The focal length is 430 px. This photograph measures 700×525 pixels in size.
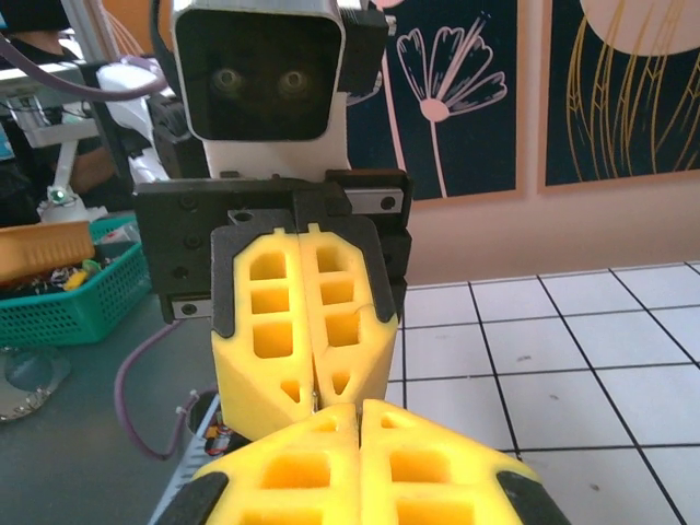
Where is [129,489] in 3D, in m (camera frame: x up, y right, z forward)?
(-0.216, -0.214, 0.415)

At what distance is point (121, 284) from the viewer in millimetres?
696

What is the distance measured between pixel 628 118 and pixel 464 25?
266mm

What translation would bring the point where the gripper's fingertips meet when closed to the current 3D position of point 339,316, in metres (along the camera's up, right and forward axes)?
(0.021, -0.005, 0.026)

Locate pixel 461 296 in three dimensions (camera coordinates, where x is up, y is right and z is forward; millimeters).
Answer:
(-43, 160, 623)

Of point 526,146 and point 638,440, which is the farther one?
point 526,146

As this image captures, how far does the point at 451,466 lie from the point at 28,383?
69.4cm

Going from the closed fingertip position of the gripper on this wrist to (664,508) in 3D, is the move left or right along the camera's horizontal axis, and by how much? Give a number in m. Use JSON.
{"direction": "right", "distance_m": 0.234}

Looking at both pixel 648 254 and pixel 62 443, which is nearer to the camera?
pixel 62 443

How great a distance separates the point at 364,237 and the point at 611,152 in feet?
2.08

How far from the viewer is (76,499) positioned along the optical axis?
41.5 centimetres

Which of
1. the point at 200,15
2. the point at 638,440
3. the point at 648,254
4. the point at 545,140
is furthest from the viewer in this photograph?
the point at 648,254

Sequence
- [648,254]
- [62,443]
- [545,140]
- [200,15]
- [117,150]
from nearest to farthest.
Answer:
[200,15], [117,150], [62,443], [545,140], [648,254]

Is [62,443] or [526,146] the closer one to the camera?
[62,443]

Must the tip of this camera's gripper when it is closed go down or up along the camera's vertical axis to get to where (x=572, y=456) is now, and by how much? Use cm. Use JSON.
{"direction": "down", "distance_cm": 13.0}

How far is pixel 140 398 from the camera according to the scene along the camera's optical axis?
20.95 inches

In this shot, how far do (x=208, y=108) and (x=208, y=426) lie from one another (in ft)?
1.42

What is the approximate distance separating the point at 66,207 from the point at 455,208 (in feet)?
3.34

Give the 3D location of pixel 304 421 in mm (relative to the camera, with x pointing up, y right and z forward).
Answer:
(-29, -8, 81)

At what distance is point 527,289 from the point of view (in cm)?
61.3

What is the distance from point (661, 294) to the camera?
0.55 metres

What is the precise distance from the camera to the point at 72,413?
52.6 cm

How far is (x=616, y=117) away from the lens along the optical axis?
0.60 metres

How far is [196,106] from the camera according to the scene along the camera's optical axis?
121 mm

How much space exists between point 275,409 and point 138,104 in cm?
32.7

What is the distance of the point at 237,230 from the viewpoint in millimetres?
132

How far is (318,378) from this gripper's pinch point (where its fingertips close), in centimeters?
1.8
